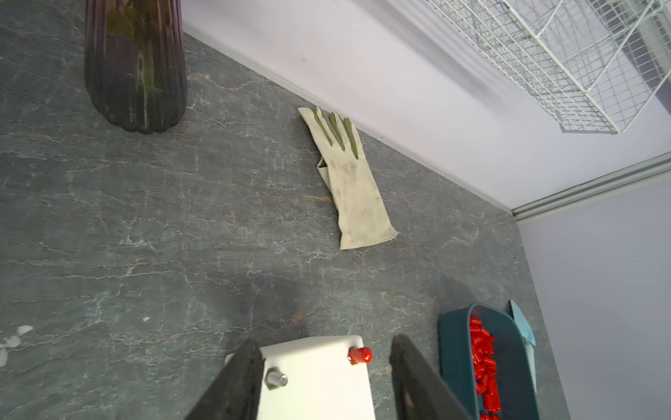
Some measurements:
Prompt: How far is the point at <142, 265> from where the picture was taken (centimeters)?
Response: 27.4cm

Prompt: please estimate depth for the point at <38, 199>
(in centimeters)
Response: 24.3cm

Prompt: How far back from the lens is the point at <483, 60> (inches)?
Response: 18.8in

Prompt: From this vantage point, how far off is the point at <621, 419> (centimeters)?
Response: 58.4cm

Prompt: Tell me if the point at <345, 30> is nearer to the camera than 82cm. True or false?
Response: true

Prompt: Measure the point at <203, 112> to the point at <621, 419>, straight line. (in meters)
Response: 0.962m

